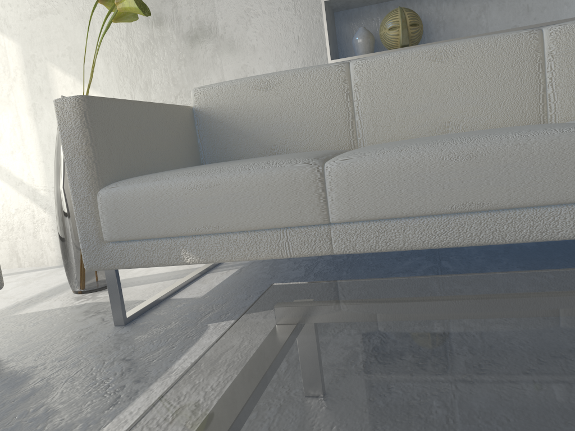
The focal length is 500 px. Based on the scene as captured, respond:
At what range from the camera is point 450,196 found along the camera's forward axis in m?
0.99

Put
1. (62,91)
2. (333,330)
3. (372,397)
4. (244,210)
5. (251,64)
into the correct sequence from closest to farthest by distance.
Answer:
1. (372,397)
2. (333,330)
3. (244,210)
4. (251,64)
5. (62,91)

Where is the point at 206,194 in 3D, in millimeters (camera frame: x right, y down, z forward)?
(-184, -48, 1132)

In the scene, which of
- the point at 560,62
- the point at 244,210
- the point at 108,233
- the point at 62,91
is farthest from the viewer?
the point at 62,91

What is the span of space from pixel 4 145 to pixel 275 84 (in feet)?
4.61

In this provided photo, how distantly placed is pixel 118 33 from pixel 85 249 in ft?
3.80

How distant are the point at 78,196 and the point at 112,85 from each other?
1004 millimetres

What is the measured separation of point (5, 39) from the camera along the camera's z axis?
219 centimetres

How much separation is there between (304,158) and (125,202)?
446 mm

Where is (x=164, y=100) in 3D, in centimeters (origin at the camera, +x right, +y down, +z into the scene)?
(-50, -47, 204)

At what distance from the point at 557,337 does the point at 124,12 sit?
1.69 m

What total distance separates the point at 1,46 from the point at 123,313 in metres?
1.59

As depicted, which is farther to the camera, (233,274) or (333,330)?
(233,274)

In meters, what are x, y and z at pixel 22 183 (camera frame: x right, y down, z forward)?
(-1.22, -0.15, 2.29)

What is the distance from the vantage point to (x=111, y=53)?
6.78 feet

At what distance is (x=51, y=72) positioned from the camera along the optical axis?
2.16 metres

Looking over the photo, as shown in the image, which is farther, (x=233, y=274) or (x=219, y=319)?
(x=233, y=274)

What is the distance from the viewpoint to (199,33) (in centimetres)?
195

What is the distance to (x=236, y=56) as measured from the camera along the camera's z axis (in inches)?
76.0

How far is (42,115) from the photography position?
220cm

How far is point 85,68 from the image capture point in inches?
83.0

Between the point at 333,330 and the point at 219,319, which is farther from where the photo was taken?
the point at 219,319

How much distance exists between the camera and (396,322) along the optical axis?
556 mm
